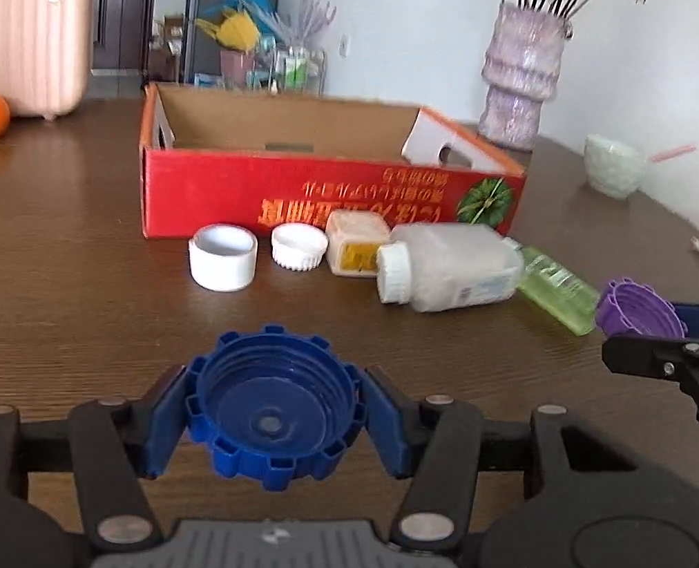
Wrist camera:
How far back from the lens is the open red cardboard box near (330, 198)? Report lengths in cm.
38.9 centimetres
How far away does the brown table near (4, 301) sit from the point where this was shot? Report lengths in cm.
26.5 centimetres
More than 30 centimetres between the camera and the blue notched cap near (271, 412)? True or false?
False
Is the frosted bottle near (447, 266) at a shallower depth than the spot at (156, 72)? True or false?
True
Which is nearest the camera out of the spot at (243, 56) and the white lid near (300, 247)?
The white lid near (300, 247)
